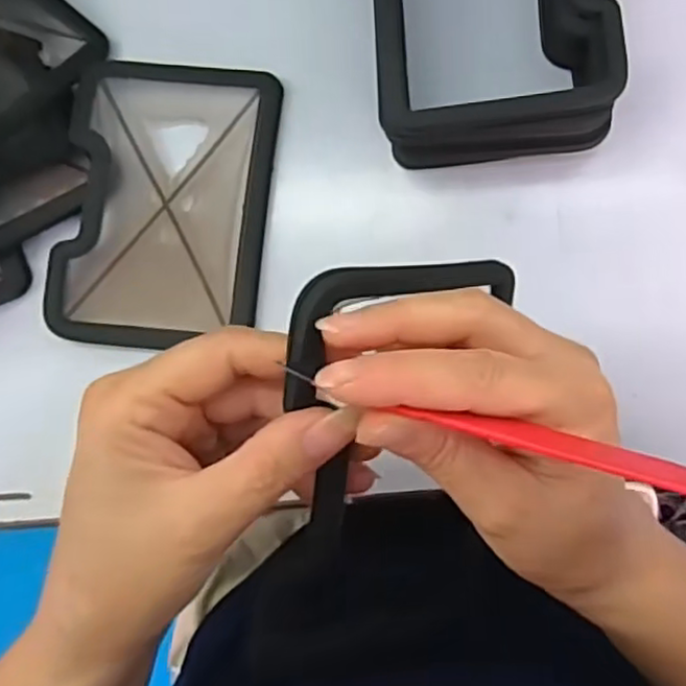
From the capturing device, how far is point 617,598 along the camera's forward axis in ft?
0.795

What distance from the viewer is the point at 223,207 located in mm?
360

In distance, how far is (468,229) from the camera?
13.63 inches

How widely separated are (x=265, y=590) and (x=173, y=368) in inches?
10.92

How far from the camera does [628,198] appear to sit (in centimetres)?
32.9

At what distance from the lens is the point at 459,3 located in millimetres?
341

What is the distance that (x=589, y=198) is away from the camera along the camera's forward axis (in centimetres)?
33.3

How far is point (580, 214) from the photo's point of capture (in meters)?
0.336

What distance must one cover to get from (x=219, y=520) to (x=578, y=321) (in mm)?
206

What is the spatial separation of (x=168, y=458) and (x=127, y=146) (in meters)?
0.210

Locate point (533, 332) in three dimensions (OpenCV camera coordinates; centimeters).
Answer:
(6.0, -0.4, 21.2)

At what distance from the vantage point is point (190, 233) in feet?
1.202

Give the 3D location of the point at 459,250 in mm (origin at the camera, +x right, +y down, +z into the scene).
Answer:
(61, -49, 348)

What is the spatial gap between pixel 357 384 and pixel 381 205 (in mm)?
177

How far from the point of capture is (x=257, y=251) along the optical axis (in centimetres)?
36.0

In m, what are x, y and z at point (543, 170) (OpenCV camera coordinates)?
(0.103, -0.089, 0.337)
